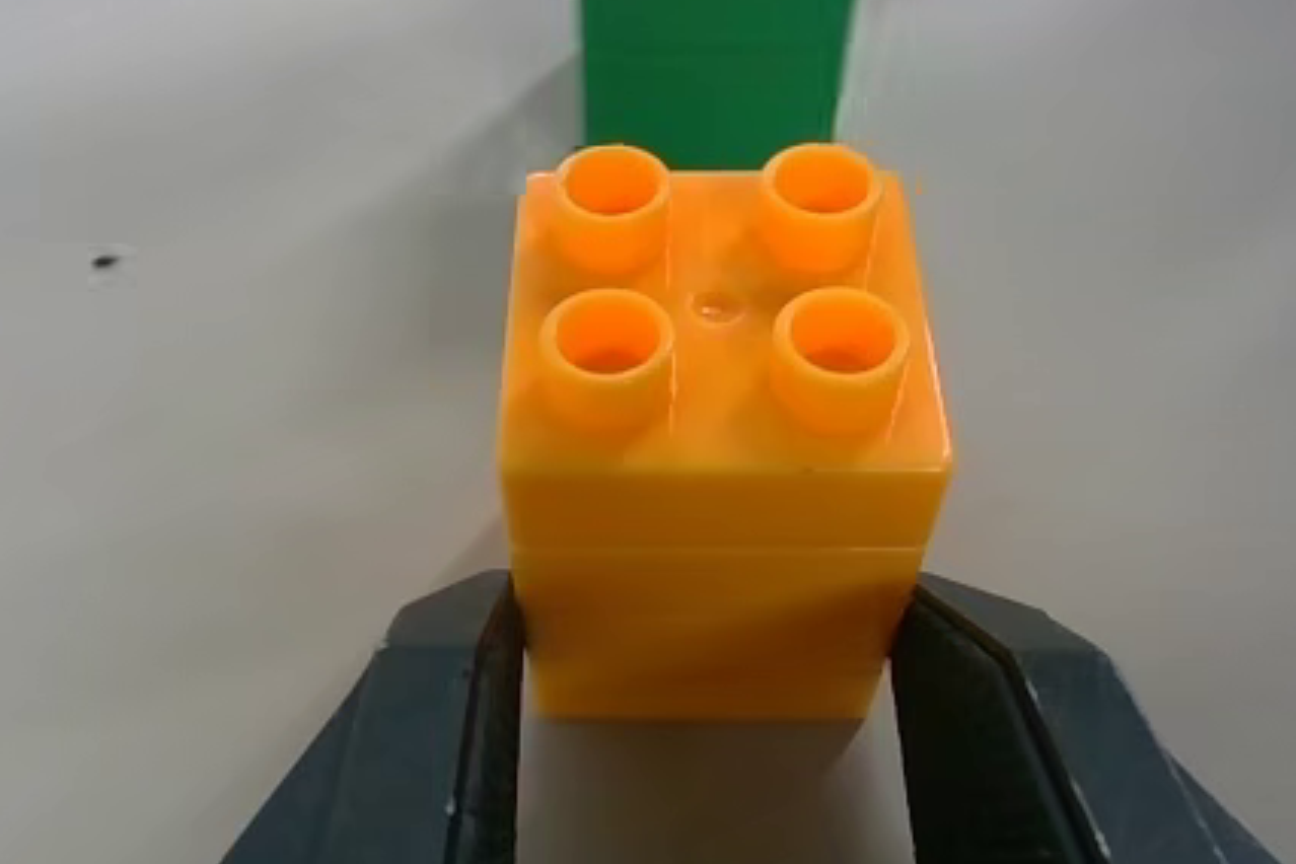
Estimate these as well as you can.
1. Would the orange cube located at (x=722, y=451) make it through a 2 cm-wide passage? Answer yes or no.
No.
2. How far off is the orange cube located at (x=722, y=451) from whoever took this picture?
~8.4 cm.
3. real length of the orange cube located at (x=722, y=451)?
~4.7 cm.
